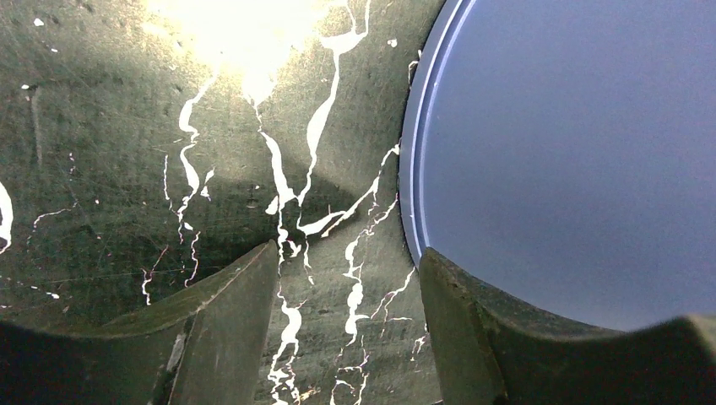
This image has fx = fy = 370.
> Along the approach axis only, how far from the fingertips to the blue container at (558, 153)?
1.9 cm
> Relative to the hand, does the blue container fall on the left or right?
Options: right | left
right
